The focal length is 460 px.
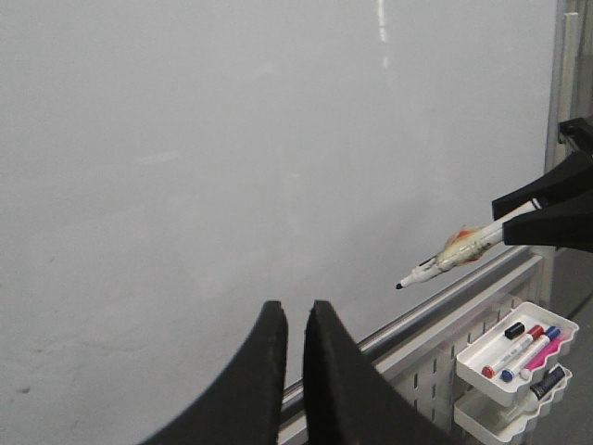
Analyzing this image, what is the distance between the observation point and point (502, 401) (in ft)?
1.954

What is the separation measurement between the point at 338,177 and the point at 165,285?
0.573 ft

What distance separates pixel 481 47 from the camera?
0.500 meters

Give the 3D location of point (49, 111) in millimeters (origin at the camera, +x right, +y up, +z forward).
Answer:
(-139, 52, 259)

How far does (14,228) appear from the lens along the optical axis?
262 mm

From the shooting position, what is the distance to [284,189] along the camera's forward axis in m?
0.374

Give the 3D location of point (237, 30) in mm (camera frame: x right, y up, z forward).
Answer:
(-41, 120, 318)

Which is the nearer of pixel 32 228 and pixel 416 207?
pixel 32 228

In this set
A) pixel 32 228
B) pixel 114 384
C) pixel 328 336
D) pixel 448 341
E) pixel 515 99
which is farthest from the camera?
pixel 448 341

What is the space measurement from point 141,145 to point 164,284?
0.328 feet

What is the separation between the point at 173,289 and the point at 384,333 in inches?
10.61

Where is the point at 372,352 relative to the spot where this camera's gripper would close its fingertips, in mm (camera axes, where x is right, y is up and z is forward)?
(83, -129, 385)

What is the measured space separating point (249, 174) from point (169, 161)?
0.065 m

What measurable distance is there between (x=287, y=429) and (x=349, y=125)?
30.0 centimetres

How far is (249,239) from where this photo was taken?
0.363 meters

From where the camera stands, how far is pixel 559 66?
0.614 m

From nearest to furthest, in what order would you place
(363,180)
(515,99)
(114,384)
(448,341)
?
1. (114,384)
2. (363,180)
3. (515,99)
4. (448,341)

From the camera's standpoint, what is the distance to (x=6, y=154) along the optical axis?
0.825 ft

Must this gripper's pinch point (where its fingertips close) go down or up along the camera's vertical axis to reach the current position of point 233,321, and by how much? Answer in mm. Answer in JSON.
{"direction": "down", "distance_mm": 62}

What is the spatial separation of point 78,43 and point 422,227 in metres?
0.377

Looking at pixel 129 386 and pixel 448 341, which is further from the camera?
pixel 448 341

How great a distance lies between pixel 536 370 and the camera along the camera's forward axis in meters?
0.621

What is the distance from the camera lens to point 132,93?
284mm

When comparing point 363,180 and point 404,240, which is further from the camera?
point 404,240

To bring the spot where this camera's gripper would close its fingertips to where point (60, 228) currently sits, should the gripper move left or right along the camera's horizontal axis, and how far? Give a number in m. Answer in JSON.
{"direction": "left", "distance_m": 0.142}

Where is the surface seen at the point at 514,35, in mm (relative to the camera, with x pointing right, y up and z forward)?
(252, 195, 535)

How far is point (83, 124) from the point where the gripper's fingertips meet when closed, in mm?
215
